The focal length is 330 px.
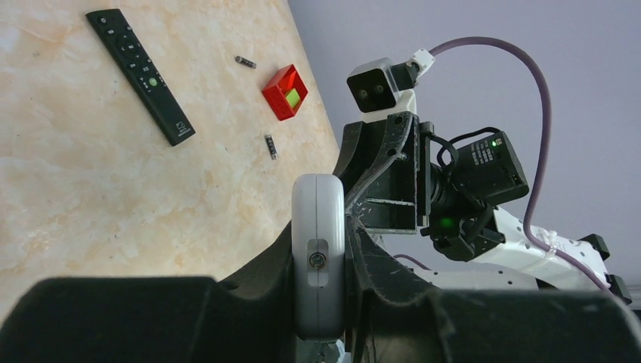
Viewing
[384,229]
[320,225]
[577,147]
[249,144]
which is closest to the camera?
[320,225]

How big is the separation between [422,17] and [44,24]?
0.65m

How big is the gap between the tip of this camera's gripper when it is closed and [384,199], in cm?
11.2

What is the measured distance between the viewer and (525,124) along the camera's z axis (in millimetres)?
690

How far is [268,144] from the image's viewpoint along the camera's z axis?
1.816 ft

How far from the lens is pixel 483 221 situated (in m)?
0.34

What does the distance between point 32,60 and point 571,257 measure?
1.993 feet

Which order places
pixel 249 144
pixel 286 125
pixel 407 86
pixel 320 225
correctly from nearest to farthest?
pixel 320 225 → pixel 407 86 → pixel 249 144 → pixel 286 125

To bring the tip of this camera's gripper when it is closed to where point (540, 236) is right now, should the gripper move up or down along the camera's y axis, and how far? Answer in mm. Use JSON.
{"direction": "down", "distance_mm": 49}

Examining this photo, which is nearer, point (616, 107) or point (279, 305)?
point (279, 305)

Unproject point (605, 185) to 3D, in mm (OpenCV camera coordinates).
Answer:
(586, 9, 675)

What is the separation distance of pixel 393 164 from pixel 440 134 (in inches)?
21.74

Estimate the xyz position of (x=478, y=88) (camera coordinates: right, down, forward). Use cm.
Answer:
(33.0, -20.2, 70.1)

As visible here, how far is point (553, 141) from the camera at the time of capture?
2.238ft

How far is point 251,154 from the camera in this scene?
1.672ft

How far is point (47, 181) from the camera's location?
269 mm

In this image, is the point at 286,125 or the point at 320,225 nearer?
the point at 320,225

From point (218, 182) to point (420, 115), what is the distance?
0.52m

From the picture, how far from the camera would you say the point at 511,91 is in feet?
2.23

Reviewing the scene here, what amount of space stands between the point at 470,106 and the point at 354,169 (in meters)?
0.56

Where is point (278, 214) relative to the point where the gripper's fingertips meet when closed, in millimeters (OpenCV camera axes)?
(-78, 35, 389)

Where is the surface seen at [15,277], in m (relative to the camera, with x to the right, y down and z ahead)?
(-0.231, 0.072, 0.240)

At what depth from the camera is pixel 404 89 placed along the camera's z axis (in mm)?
300

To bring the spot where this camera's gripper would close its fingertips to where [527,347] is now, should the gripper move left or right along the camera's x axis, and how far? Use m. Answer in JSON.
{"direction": "right", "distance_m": 0.020}

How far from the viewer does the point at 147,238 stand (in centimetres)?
33.4

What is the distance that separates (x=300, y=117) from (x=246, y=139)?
19.3 cm

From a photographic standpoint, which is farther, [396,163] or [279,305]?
[396,163]
